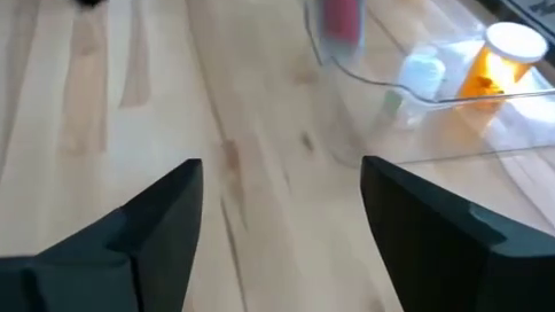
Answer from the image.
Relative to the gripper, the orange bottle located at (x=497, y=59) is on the right.
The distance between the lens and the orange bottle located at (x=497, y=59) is 31 cm.
